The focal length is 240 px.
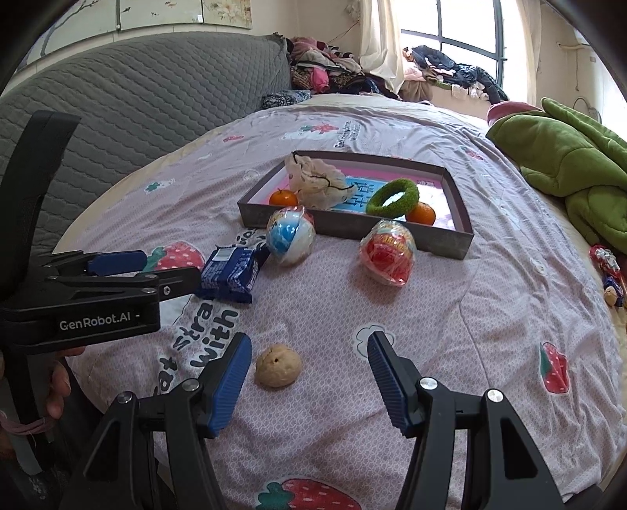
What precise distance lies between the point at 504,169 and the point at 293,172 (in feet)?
1.844

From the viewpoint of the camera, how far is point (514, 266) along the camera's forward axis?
0.228m

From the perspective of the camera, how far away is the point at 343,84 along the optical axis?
1.472m

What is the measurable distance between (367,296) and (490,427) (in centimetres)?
17.0

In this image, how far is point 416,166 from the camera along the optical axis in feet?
1.278

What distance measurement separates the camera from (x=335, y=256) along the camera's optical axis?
254 mm

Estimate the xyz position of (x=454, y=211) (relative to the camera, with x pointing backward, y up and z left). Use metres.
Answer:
(-0.302, 0.093, -0.211)

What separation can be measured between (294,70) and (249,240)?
6.345 feet

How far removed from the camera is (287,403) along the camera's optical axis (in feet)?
0.516

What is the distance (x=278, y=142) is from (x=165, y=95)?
1.866 feet

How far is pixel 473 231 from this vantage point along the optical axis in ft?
0.748

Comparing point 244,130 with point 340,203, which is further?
point 244,130

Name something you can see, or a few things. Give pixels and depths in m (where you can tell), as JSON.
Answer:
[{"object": "fuzzy green ring", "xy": [394, 197]}, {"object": "tray", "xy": [447, 243], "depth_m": 0.244}, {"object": "crumpled white bag", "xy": [317, 184], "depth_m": 0.302}]

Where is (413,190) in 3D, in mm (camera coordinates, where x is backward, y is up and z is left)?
(-251, 98, -119)

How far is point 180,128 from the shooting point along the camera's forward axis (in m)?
0.712

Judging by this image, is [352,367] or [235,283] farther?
[235,283]

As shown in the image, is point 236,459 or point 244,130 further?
point 244,130

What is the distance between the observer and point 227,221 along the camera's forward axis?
32.6cm
